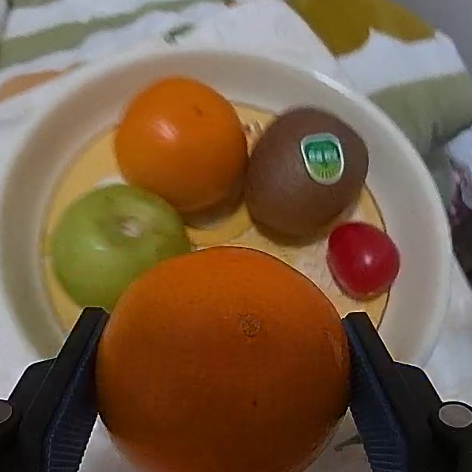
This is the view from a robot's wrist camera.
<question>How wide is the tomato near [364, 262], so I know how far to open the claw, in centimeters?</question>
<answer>Something like 2.9 cm.</answer>
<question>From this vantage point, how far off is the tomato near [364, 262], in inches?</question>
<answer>Roughly 7.8 in from the viewpoint.</answer>
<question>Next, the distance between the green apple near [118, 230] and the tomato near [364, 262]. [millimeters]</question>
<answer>Roughly 103 mm.</answer>
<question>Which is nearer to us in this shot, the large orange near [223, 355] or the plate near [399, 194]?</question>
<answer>The large orange is closer to the camera.</answer>
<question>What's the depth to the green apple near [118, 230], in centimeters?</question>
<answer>Looks like 16.3 cm.</answer>
